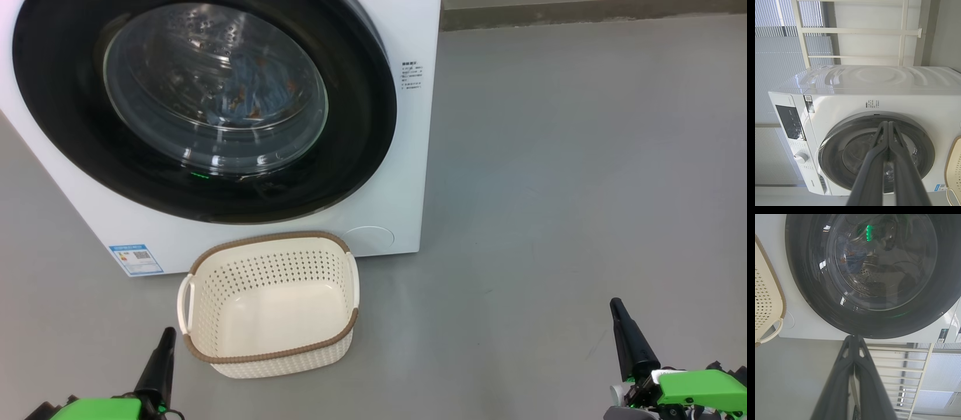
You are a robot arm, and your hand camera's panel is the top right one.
<question>Say the depth of the white railing at (855, 30). Answer in a sentence.</question>
<answer>The camera sees the white railing at (855, 30) at a depth of 109.1 centimeters.</answer>
<question>Which object lies further away from the lens, the spot at (808, 21) or the spot at (890, 93)? Answer in a sentence.</question>
<answer>Comparing how far the spot at (808, 21) and the spot at (890, 93) are from the camera, the farther is the spot at (808, 21).</answer>
<question>Which is nearest the camera out of the spot at (834, 68) and the spot at (916, 117)? Answer in a sentence.</question>
<answer>The spot at (834, 68) and the spot at (916, 117) differ in depth, and the closer of them is the spot at (916, 117).</answer>
<question>Depth reading at the spot at (927, 177)? Answer in a sentence.</question>
<answer>The spot at (927, 177) has a depth from the camera of 61.6 centimeters.</answer>
<question>What is the depth value of the spot at (778, 137)? Answer in a sentence.</question>
<answer>Along the camera's viewing axis, the spot at (778, 137) is 179.0 centimeters out.</answer>
<question>What's the spatial distance between the spot at (834, 68) and the white railing at (855, 30)? Answer in a sentence.</question>
<answer>As the crow flies, the spot at (834, 68) to the white railing at (855, 30) is 54.1 centimeters.</answer>
<question>In the actual world, the spot at (779, 66) is how far from the spot at (890, 93)? Answer in a sentence.</question>
<answer>A straight line from the spot at (779, 66) to the spot at (890, 93) would be 127.8 centimeters long.</answer>
